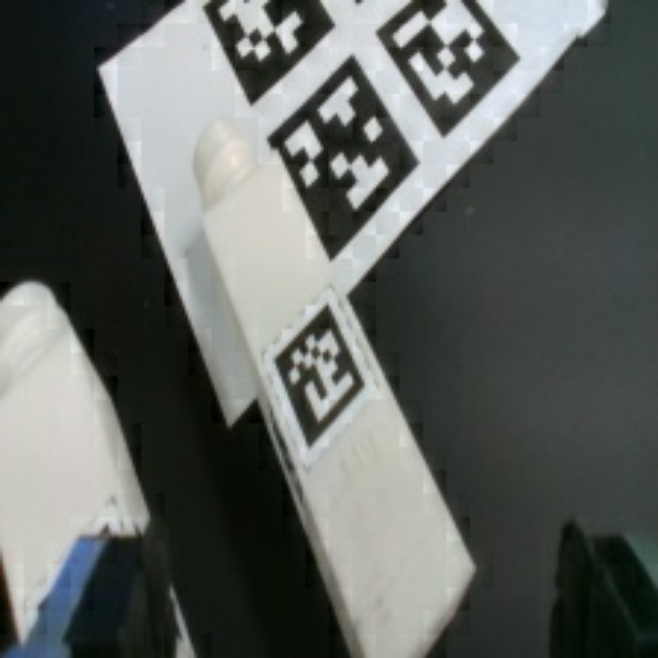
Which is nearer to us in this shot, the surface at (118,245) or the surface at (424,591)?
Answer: Of the surface at (118,245) and the surface at (424,591), the shallower in depth is the surface at (424,591).
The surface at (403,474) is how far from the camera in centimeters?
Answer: The surface at (403,474) has a depth from the camera of 12.7 centimeters.
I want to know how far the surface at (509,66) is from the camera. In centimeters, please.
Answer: The surface at (509,66) appears at a camera distance of 21.4 centimeters.
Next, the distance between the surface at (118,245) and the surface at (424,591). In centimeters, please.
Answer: The direct distance between the surface at (118,245) and the surface at (424,591) works out to 14.6 centimeters.
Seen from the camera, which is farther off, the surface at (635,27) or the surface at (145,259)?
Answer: Of the surface at (635,27) and the surface at (145,259), the one sitting further away is the surface at (635,27).
